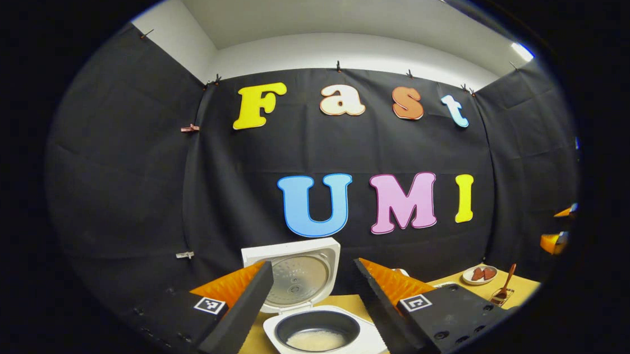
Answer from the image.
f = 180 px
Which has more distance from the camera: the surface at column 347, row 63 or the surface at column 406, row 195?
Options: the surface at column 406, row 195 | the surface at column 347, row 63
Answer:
the surface at column 347, row 63
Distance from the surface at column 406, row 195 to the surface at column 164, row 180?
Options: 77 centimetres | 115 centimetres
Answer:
115 centimetres
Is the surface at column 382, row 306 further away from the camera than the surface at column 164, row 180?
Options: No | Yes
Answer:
No
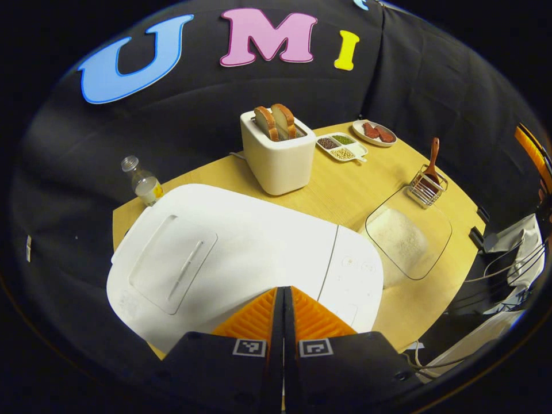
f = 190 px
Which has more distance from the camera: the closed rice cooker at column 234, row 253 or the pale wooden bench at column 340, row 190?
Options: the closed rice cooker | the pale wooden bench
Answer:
the pale wooden bench
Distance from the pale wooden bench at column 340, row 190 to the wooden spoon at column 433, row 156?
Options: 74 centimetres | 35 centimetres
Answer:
35 centimetres
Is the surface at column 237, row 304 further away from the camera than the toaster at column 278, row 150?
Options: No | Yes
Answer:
No
